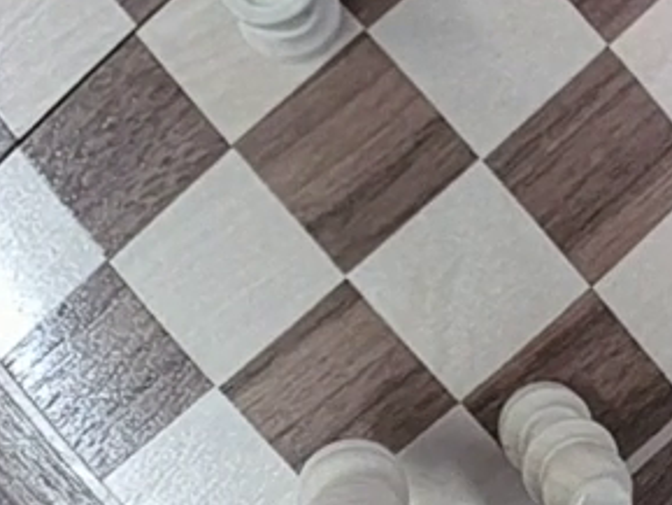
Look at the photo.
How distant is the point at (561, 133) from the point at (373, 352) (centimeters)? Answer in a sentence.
I get 5.0 centimetres.
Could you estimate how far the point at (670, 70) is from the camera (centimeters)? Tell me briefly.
Somewhere near 13.1 centimetres.
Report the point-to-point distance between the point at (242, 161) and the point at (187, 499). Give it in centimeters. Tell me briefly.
Around 6.3 centimetres, point to point.
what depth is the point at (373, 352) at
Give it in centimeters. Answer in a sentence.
The point at (373, 352) sits about 13.9 centimetres away.
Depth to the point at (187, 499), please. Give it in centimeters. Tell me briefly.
14.3 centimetres, roughly.
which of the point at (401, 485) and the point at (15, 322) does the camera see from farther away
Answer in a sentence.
The point at (15, 322) sits farther back.
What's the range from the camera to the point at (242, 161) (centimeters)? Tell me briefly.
Somewhere near 13.7 centimetres.
